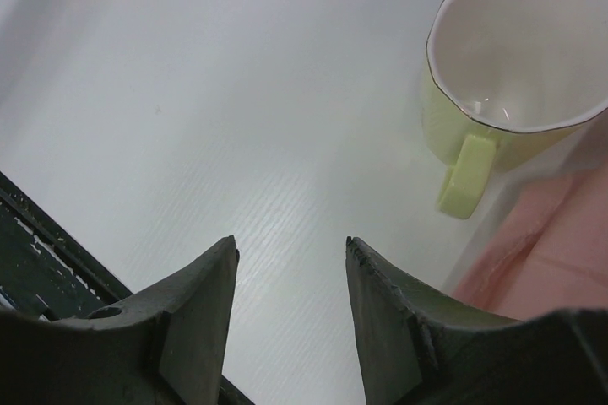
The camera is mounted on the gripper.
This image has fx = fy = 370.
Of the yellow-green china mug and the pink cloth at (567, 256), which is nearer to your fingertips?
A: the pink cloth
B: the yellow-green china mug
A
